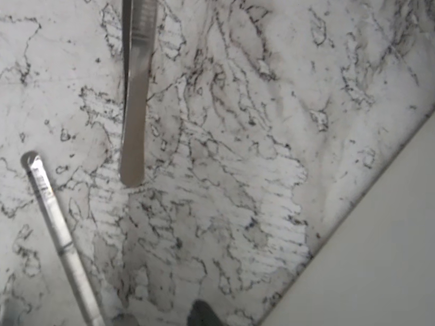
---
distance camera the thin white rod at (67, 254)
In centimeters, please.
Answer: ~11.0cm
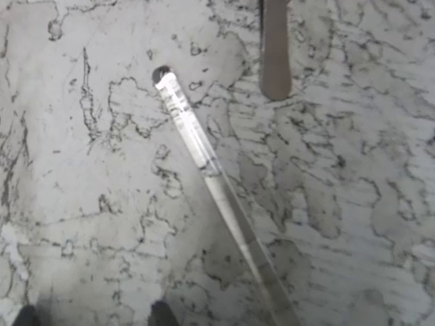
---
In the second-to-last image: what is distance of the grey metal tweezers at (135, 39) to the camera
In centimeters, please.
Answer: ~12.8cm
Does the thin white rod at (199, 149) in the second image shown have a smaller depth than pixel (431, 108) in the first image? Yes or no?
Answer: yes
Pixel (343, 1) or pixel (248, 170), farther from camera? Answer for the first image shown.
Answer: pixel (343, 1)
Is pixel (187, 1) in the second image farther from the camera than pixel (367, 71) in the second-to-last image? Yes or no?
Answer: no
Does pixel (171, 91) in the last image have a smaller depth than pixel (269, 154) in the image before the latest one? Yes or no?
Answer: yes
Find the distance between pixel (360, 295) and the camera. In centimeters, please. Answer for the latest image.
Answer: ~12.8cm
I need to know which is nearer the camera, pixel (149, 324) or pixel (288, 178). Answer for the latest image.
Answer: pixel (149, 324)
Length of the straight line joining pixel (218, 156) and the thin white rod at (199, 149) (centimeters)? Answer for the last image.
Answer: ~0.6cm
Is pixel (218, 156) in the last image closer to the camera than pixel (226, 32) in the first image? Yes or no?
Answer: yes
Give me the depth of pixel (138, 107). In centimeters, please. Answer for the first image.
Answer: ~12.7cm
